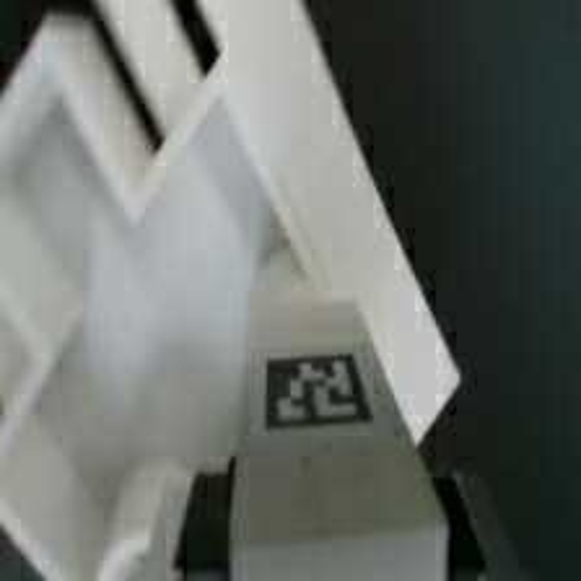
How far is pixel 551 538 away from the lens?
184 mm

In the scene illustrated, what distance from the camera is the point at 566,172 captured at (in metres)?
0.154

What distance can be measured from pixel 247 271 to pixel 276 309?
0.164 ft

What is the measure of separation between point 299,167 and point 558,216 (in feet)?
0.354

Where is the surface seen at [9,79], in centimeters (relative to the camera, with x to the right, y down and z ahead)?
(-9.1, -3.7, 13.1)

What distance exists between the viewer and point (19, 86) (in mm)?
109

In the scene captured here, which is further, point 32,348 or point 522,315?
point 522,315

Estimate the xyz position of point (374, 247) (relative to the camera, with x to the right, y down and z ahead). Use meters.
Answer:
(0.024, -0.006, 0.121)

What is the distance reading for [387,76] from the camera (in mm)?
142

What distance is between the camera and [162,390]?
154 millimetres

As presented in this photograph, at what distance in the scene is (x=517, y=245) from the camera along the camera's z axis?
0.158 m

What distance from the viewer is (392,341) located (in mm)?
127

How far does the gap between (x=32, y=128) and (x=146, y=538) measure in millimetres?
81

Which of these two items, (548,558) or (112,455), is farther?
(548,558)

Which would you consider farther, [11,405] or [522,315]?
[522,315]

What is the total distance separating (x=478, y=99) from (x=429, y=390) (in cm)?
6.2

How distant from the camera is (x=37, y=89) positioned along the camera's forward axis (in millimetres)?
114

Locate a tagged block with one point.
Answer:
(325, 390)
